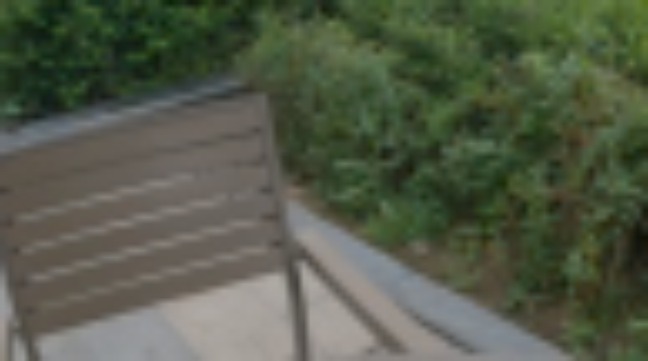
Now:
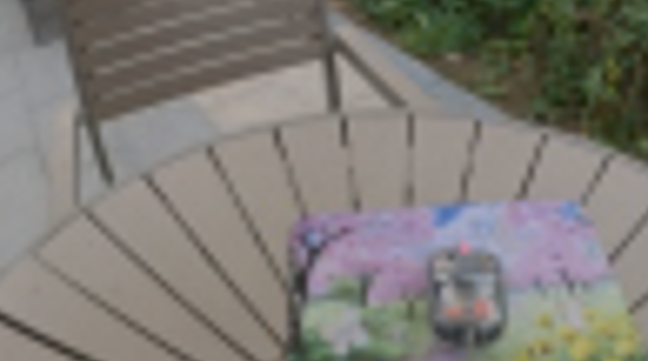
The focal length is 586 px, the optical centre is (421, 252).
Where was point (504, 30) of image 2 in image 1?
[471, 213]
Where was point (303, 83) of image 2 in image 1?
[265, 280]
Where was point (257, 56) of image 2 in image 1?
[209, 266]
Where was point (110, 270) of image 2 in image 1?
out of view
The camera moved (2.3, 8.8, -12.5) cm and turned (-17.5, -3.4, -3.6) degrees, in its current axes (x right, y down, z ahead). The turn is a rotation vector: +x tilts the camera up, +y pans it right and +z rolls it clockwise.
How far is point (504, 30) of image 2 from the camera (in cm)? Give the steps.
Match in image 1: (471, 213)
Lens distortion: too large to triangulate
Estimated depth ~ 213.5 cm
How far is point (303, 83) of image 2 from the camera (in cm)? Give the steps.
Match in image 1: (265, 280)
Lens distortion: too large to triangulate
Estimated depth ~ 215.9 cm
